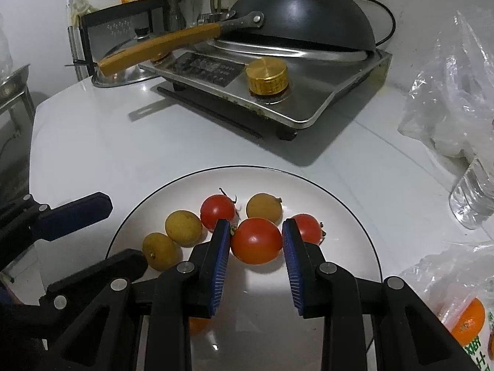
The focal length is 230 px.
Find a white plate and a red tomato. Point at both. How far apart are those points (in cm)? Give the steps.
White plate: pixel (259, 351), depth ≈ 10.1 cm
Red tomato: pixel (255, 242), depth ≈ 11.1 cm
Gap in the image plane ≈ 7.2 cm
Depth gap = 11.1 - 10.1 = 1.0 cm
Distance = √(gap in the image plane² + depth gap²) = √(7.2² + 1.0²) = 7.3 cm
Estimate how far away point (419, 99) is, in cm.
24.6
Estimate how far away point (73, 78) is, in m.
0.842
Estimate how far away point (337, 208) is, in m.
0.154
